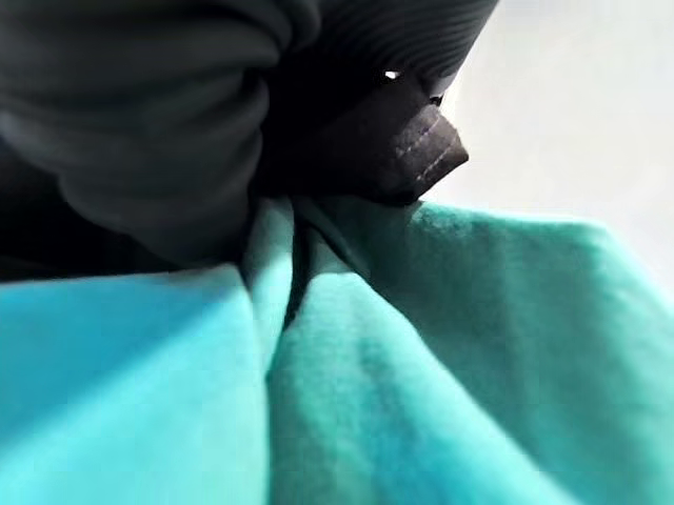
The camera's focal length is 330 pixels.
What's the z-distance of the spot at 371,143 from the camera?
8.1 cm
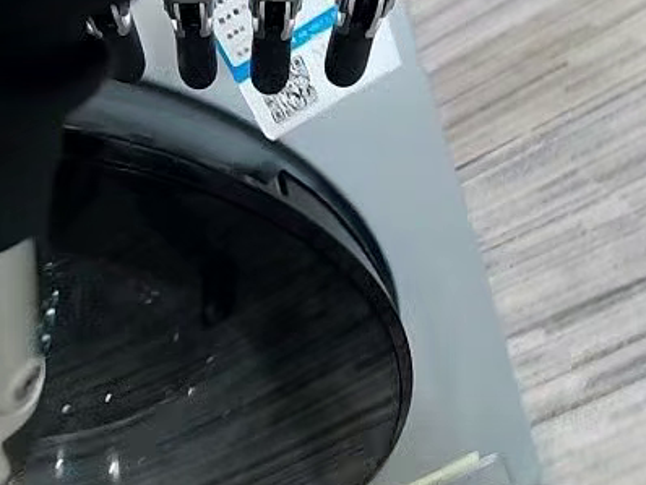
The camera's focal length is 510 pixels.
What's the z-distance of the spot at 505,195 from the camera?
84.0 cm
